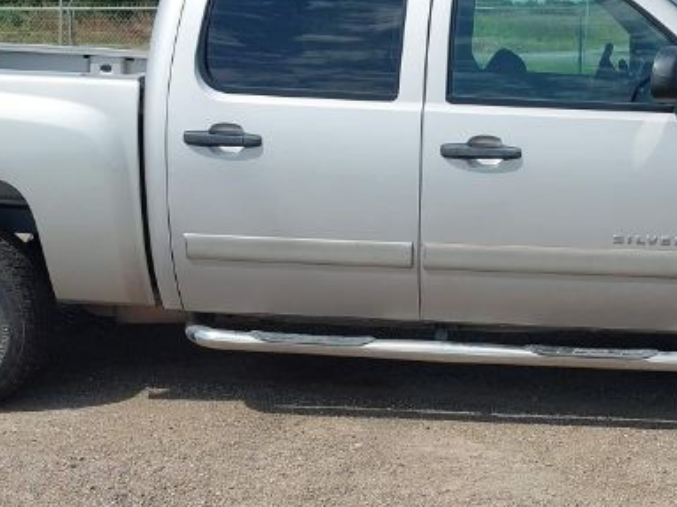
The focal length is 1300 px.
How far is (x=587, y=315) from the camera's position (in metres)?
5.34

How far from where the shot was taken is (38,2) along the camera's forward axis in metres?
30.7

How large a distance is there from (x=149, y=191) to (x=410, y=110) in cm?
114

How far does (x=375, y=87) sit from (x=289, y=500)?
170cm

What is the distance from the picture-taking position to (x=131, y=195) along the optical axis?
216 inches

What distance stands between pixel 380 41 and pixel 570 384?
1920 millimetres

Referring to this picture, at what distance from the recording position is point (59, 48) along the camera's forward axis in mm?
7605

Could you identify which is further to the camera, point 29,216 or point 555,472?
point 29,216

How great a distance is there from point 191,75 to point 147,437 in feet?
5.00

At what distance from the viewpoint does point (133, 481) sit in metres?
5.05

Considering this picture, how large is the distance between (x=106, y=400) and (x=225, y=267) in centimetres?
100

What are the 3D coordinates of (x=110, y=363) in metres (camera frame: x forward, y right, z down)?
(6.63, -1.14, 0.55)

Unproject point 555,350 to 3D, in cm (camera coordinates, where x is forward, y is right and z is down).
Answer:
(535, 90, 40)

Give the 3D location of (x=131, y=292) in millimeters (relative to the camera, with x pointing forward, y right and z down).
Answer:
(5688, -889, 169)

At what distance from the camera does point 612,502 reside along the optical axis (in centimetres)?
475

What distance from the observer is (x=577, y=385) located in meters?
6.10

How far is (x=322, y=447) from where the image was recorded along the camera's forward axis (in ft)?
17.6

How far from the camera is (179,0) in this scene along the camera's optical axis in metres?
5.51

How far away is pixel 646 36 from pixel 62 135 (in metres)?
2.43
